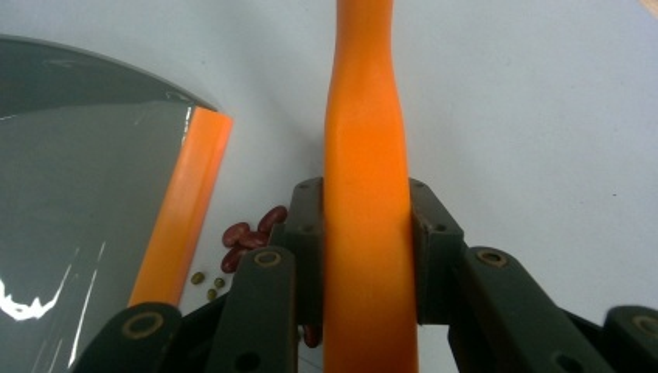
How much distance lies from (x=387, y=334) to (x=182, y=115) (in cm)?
13.2

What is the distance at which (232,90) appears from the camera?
6.34 inches

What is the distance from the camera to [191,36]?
6.54 inches

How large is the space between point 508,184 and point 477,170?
1.6cm

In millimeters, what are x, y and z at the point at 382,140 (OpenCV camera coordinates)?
(15, -12, 93)

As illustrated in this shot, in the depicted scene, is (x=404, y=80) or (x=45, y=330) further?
(x=404, y=80)

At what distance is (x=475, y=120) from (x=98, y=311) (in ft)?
0.62

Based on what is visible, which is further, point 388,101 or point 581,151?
point 581,151

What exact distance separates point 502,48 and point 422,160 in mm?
79

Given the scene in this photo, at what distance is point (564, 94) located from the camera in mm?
175

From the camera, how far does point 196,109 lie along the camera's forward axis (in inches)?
5.74

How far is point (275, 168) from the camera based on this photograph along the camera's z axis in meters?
0.15

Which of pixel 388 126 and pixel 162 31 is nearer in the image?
pixel 388 126

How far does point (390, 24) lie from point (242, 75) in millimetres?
86

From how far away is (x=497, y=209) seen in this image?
15.9 centimetres

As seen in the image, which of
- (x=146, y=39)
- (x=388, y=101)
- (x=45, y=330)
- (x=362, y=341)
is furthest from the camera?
(x=146, y=39)

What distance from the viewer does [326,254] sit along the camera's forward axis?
83mm

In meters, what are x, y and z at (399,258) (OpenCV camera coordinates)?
(0.017, 0.017, 0.081)

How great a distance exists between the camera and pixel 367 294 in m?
0.08

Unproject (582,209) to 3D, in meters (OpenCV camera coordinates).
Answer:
(0.123, 0.011, 0.162)

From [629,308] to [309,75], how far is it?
146 millimetres

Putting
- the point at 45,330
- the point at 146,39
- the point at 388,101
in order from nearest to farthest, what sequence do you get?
1. the point at 388,101
2. the point at 45,330
3. the point at 146,39

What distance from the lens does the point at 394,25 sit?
17.7 cm
